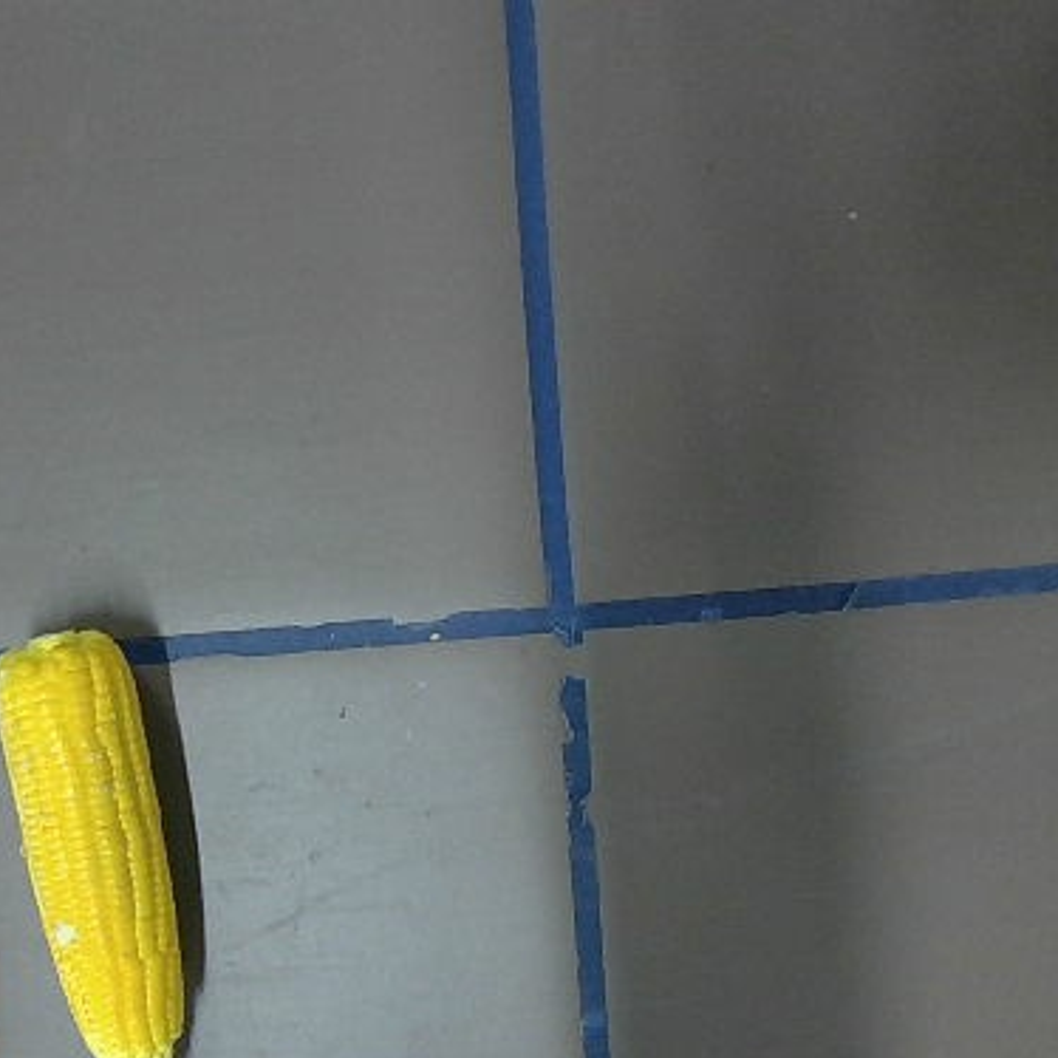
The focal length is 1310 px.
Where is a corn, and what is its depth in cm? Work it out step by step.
Position in the image: (69, 708)
Edge pixels: (34, 892), (168, 865)
Apparent span = sqrt((168 - 34)^2 + (892 - 865)^2) = 137 px
Actual span: about 4.7 cm
Depth = focal length * actual span / apparent span = 1310 * 4.7 / 137 = 44.9 cm
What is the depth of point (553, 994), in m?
0.511
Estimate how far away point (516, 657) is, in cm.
49.0
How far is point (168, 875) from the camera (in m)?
0.491
